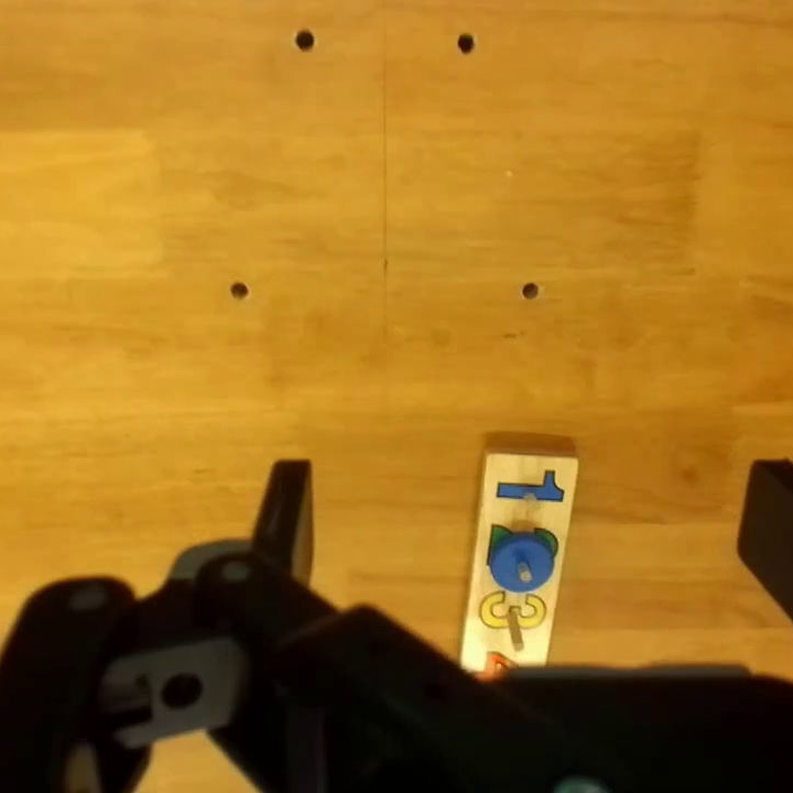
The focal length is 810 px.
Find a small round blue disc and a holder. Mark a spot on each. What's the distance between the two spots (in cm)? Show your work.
Small round blue disc: pixel (522, 561), depth ≈ 47.4 cm
Holder: pixel (493, 512), depth ≈ 47.5 cm
Offset in the image plane ≈ 3.3 cm
Depth offset = 47.5 - 47.4 = 0.1 cm
Straight-line distance = √(offset in the image plane² + depth offset²) = √(3.3² + 0.1²) = 3.3 cm
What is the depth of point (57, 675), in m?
0.090
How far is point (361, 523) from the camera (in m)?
0.487
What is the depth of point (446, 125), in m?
0.414
